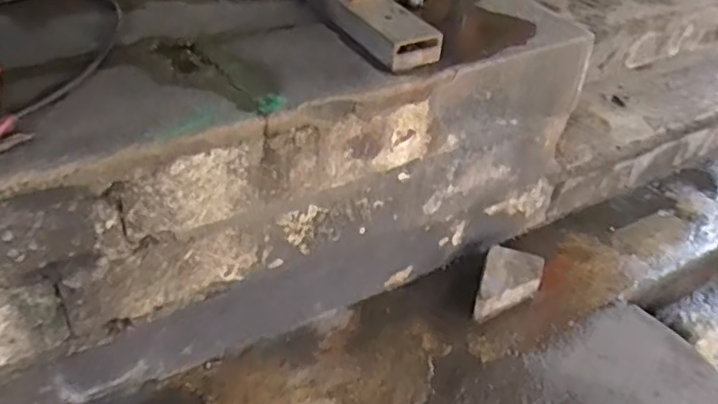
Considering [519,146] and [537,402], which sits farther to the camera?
[519,146]

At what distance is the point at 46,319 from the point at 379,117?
0.718 meters

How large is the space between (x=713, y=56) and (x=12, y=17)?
216.6 cm

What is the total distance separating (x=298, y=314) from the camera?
1.508 meters

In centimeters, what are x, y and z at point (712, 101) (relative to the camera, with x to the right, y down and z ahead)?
(110.9, -31.5, 201.5)

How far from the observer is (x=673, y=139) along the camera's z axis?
195.2 cm

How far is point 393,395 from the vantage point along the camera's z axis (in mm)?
1409

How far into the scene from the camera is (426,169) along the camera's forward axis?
1465 mm

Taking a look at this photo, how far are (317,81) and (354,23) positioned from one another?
19.8cm

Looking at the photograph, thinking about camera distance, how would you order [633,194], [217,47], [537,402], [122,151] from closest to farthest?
1. [122,151]
2. [217,47]
3. [537,402]
4. [633,194]

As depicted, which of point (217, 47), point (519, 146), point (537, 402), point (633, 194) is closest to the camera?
point (217, 47)

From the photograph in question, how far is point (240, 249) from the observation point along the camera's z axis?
1.298 meters

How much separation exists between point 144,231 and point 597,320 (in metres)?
1.106

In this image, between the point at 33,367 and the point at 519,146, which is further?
the point at 519,146

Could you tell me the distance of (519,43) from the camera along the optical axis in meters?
1.461

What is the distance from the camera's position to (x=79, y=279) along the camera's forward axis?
1125 mm

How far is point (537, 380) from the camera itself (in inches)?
57.36

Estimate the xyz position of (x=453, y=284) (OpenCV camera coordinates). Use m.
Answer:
(0.245, 0.214, 1.665)

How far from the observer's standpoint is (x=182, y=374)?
1.381 meters

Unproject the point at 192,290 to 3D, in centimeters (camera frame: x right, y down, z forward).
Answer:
(-33.3, 17.7, 128.6)

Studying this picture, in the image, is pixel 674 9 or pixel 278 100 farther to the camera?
pixel 674 9

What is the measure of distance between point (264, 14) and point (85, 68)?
0.467 meters

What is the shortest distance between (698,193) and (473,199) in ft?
2.743
